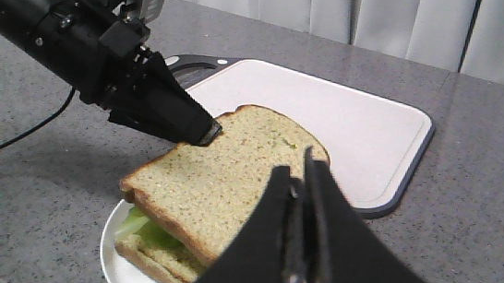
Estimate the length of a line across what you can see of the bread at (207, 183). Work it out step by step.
Real size ≈ 13.7 cm
Opposite edges: (160, 226), (284, 116)
Apparent size = √((284 − 160)² + (226 − 116)²) = 166 px
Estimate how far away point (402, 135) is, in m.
0.548
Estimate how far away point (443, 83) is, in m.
0.716
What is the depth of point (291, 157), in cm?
37.1
